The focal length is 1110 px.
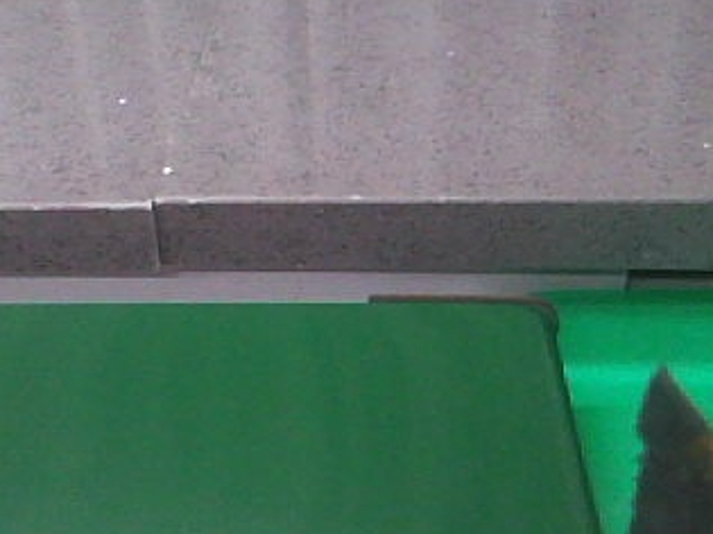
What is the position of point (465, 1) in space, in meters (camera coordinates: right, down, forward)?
(0.070, -0.173, 0.728)

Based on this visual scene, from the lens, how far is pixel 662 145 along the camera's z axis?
1.833 feet

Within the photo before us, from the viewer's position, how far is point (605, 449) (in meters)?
0.52

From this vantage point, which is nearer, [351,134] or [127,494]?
[127,494]

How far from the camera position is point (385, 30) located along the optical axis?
69.1 centimetres

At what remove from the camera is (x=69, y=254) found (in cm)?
53.4

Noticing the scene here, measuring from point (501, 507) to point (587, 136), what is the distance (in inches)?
9.12

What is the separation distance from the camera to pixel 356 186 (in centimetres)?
53.0

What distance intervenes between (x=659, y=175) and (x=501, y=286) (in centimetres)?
8.9

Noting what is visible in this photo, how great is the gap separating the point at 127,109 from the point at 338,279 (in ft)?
0.53

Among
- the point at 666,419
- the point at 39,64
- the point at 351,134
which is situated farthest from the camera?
the point at 39,64

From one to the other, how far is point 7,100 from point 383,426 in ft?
1.04

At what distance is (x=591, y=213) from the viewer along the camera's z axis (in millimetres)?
521

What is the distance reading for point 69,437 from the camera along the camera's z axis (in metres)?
0.43

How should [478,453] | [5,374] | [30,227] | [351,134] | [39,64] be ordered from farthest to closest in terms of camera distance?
[39,64] > [351,134] > [30,227] > [5,374] > [478,453]

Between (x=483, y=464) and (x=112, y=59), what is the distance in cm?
36.8

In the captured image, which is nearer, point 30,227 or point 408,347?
point 408,347

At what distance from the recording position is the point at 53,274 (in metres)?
0.54

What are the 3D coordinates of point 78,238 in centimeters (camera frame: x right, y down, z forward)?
(-13.4, -1.3, 52.9)

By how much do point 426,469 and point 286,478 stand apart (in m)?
0.05

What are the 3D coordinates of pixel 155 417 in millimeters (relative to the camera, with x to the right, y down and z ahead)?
(-79, 59, 436)

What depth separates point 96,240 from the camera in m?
0.53

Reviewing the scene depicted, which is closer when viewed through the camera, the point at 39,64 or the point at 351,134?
the point at 351,134
